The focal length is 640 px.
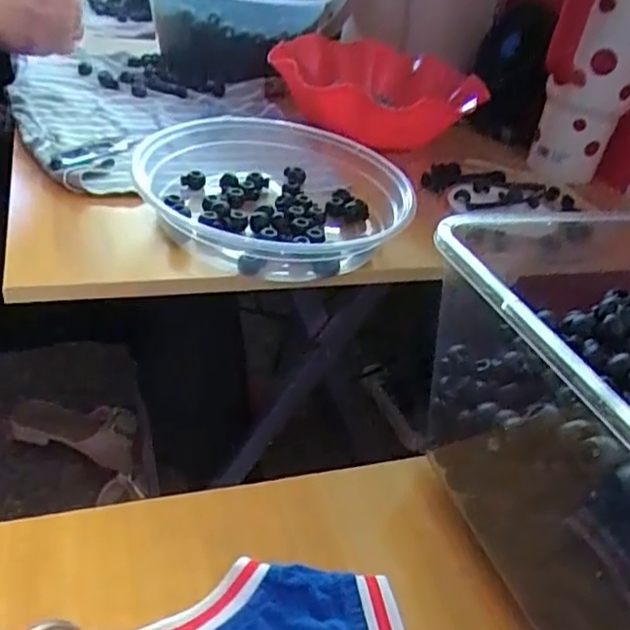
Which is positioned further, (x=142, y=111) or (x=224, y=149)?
(x=142, y=111)

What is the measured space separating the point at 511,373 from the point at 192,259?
0.226 meters

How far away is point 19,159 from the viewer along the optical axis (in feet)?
1.766

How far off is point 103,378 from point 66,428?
107 mm

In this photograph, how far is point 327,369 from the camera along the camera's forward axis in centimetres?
71.5

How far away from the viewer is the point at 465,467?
13.20 inches

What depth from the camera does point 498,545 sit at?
31.6 centimetres

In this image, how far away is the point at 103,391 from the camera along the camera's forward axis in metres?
1.044

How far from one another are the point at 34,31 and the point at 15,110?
93 mm

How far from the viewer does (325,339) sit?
0.712 meters

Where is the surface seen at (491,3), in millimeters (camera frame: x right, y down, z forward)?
(286, -506, 1044)

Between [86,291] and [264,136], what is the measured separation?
0.828 feet

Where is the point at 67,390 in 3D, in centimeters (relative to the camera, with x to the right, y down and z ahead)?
(-39.4, 12.0, 102.4)

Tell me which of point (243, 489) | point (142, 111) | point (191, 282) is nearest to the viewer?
point (243, 489)

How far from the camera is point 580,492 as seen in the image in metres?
0.243

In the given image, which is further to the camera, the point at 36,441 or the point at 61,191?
the point at 36,441

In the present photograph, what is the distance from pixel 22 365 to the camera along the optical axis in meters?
1.018

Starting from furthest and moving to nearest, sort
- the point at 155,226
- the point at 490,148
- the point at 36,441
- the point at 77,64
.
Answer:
the point at 36,441
the point at 490,148
the point at 77,64
the point at 155,226

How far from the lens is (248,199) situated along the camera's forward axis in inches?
20.42

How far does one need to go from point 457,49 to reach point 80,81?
630 millimetres

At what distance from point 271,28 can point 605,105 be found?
0.540 meters

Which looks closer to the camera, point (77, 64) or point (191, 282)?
point (191, 282)

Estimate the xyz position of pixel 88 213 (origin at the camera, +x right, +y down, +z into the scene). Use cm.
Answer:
(-17.1, -7.7, 48.5)
